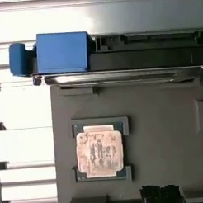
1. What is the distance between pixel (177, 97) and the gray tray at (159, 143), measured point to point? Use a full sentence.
distance from pixel (177, 97) to the gray tray at (159, 143) is roughly 5 cm
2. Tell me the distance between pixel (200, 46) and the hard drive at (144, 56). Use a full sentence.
The Euclidean distance from pixel (200, 46) to the hard drive at (144, 56) measures 3 cm.
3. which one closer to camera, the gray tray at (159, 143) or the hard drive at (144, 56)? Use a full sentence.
Of the gray tray at (159, 143) and the hard drive at (144, 56), the shallower in depth is the hard drive.
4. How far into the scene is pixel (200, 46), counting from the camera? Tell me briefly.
Pixel (200, 46) appears at a camera distance of 16 cm.
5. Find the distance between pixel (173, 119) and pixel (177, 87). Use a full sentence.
A straight line from pixel (173, 119) to pixel (177, 87) would be 3 cm long.
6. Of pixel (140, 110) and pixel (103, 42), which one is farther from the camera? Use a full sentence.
As for pixel (103, 42) and pixel (140, 110), the farther away is pixel (140, 110).
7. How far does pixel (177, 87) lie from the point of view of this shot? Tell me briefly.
From the lens, pixel (177, 87) is about 31 cm away.
